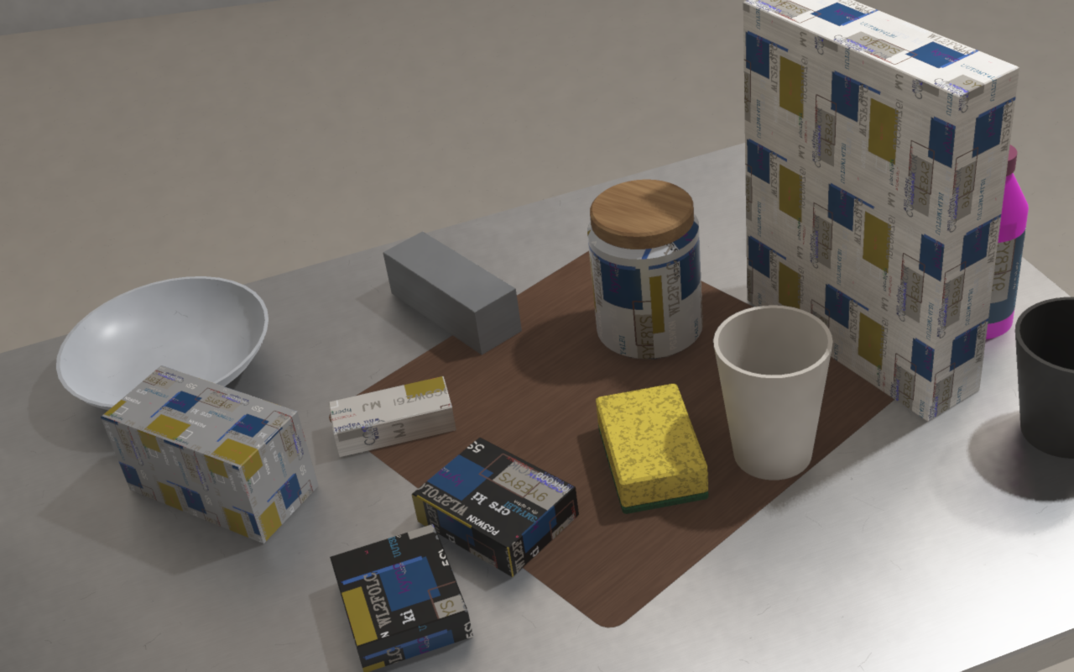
<question>the camera and the sponge at (x=651, y=448) more than 60 centimeters apart?
(1) Yes
(2) No</question>
<answer>(1) Yes</answer>
<question>How far is the box at (x=392, y=416) from where the picture was taken?
(1) 66 centimeters
(2) 101 centimeters</question>
<answer>(2) 101 centimeters</answer>
<question>From where this photo was taken, how far away is the bowl at (x=164, y=334)?
(1) 116 centimeters
(2) 173 centimeters</question>
<answer>(1) 116 centimeters</answer>
